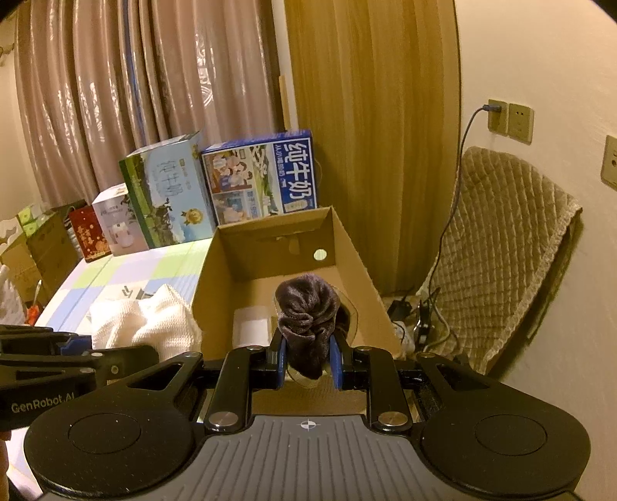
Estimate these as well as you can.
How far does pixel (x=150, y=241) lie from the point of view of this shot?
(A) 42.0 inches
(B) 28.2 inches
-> (B)
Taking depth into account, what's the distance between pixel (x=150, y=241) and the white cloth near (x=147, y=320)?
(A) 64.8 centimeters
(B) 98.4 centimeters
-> (A)
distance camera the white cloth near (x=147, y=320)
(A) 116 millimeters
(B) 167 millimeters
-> (B)
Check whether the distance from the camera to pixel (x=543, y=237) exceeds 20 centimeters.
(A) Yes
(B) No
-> (A)
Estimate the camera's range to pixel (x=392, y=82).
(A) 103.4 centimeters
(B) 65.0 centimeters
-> (B)
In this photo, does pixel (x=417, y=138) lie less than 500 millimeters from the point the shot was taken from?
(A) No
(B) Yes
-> (A)
